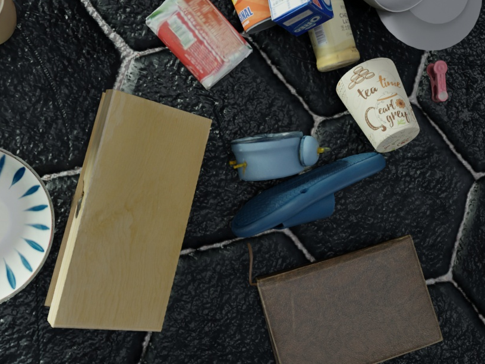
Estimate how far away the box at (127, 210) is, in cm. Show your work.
Edge pixels: (156, 102), (100, 329)
Physical span ≈ 26.2 cm
Span in pixels = √((156 - 100)² + (329 - 102)²) = 234 px
Focal length ≈ 550 px
Distance from the camera = focal length · physical span / span in pixels = 550 · 26.2 / 234 = 61.6 cm
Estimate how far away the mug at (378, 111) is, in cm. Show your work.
Edge pixels: (358, 64), (400, 147)
Physical span ≈ 12.0 cm
Span in pixels = √((400 - 358)² + (147 - 64)²) = 93 px
Distance from the camera = focal length · physical span / span in pixels = 550 · 12.0 / 93 = 71.0 cm
